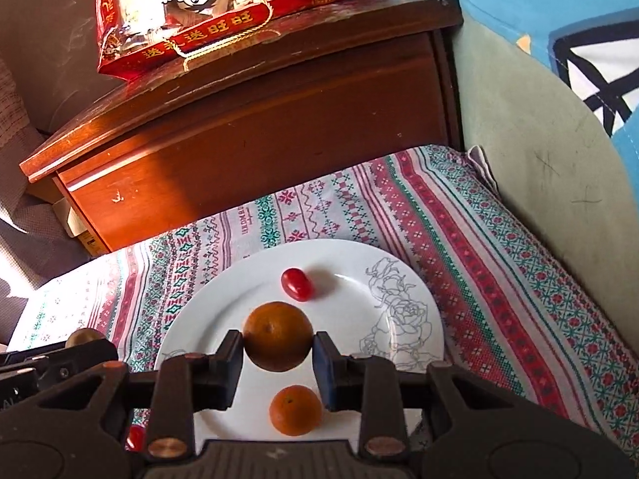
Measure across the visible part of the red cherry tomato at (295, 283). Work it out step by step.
Real span ≈ 2.8 cm
Opposite edges: (285, 270), (307, 299)
Span in pixels = √((307 − 285)² + (299 − 270)²) = 36 px
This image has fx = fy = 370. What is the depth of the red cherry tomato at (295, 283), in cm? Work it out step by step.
Distance = focal length × real span ÷ span in pixels = 370 × 2.8 ÷ 36 = 28.8 cm
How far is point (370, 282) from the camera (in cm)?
26.1
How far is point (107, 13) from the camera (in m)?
0.448
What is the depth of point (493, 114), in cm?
26.9
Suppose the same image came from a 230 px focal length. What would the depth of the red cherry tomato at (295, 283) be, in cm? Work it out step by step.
Distance = focal length × real span ÷ span in pixels = 230 × 2.8 ÷ 36 = 17.9 cm
